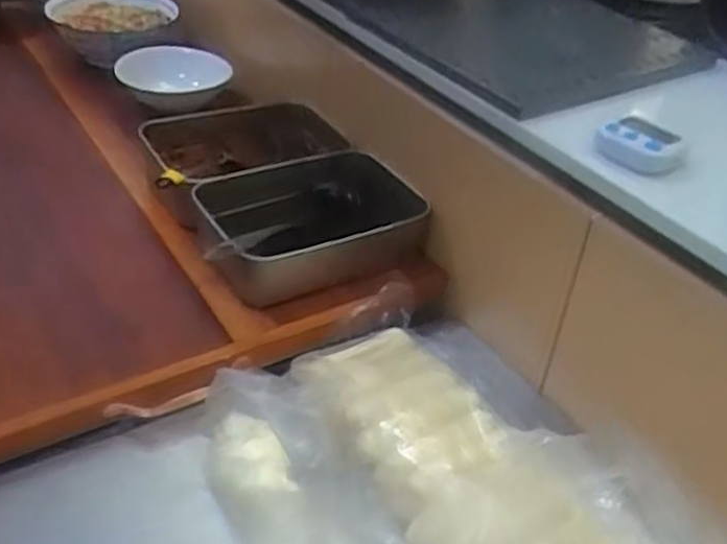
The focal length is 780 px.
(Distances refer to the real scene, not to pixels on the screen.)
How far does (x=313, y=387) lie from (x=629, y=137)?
310mm

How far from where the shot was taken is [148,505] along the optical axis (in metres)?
0.573

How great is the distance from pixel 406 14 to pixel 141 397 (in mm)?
550

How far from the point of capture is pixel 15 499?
0.560m

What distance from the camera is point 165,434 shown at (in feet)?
2.045

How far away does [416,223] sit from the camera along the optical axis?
747 mm

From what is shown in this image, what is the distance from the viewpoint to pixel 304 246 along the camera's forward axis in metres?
0.683

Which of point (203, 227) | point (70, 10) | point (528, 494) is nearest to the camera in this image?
point (528, 494)

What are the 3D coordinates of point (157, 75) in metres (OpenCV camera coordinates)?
(-0.269, -0.256, 1.021)

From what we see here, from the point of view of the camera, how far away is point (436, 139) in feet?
2.883

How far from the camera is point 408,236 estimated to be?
75.3cm

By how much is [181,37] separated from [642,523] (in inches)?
36.52

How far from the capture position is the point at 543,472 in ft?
1.627

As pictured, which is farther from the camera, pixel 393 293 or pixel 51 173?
pixel 51 173

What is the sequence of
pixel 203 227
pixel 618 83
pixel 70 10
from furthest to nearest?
pixel 70 10
pixel 203 227
pixel 618 83

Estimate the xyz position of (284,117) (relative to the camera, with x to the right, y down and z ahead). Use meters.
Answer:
(-0.095, -0.186, 0.943)

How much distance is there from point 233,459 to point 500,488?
0.743 ft

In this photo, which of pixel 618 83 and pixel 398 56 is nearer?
pixel 618 83

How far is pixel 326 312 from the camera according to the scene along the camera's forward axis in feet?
2.321

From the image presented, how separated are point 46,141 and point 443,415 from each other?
0.532 meters

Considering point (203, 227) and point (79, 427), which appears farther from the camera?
point (203, 227)

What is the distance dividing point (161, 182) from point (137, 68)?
0.389m

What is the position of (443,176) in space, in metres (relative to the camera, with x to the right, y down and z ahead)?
(0.092, -0.110, 0.902)
